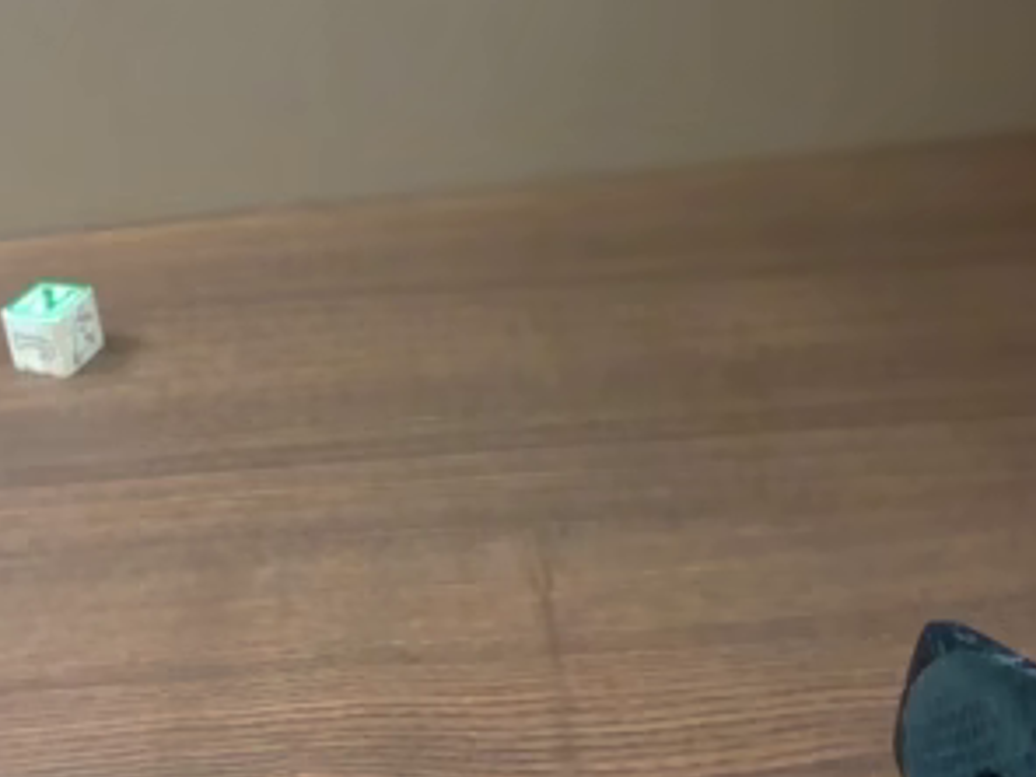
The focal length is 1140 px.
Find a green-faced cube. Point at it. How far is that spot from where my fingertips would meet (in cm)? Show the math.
Where the fingertips would meet: pixel (350, 676), depth ≈ 9.5 cm
Green-faced cube: pixel (57, 337), depth ≈ 48.8 cm
Ahead = object depth - fingertip depth = 48.8 - 9.5 = 39.3 cm
Right of the fingertips ≈ -12.7 cm
Down from the fingertips ≈ -0.1 cm
Straight-line distance = sqrt(ahead^2 + right^2 + down^2) = sqrt(39.3^2 + (-12.7)^2 + (-0.1)^2) = 41.3 cm
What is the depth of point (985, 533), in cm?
36.0
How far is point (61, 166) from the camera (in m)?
0.619
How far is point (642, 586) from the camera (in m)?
0.352
